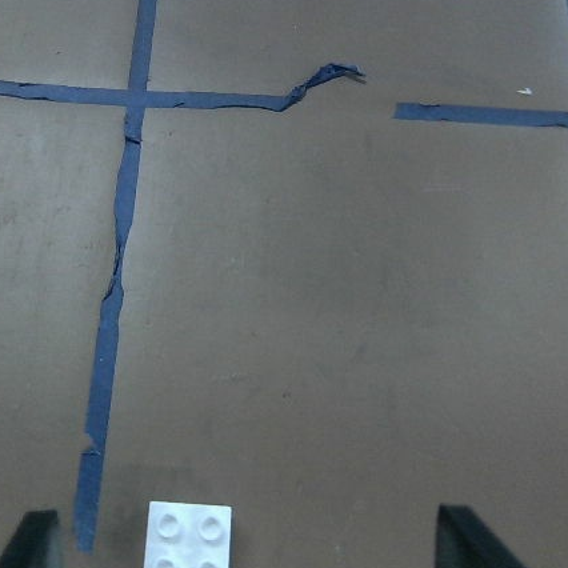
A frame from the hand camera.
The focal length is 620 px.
the block @ (188, 536) offset left or right of the fingertips (meters; use signs: + is right):
-0.016
the block @ (188, 536) offset from the jaw tips along pointing direction (meters):
0.069
Gripper-view vertical move to the block @ (188, 536):
down
